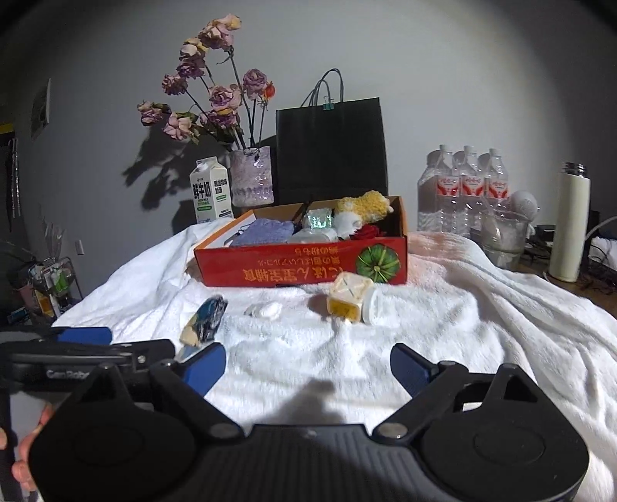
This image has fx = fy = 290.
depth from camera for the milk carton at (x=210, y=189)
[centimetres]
I'd say 63.0 cm.
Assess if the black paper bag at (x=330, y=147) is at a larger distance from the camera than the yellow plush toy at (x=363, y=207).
yes
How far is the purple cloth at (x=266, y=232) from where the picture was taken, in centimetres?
The purple cloth at (x=266, y=232) sits about 48.6 cm away.
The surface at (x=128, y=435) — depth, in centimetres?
Approximately 4.6 cm.
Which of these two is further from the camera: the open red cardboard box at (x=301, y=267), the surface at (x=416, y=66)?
The surface at (x=416, y=66) is the farther one.
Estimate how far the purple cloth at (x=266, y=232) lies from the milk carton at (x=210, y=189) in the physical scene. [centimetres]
Just about 25.1 cm.
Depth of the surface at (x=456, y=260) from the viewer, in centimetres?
The surface at (x=456, y=260) sits about 35.2 cm away.
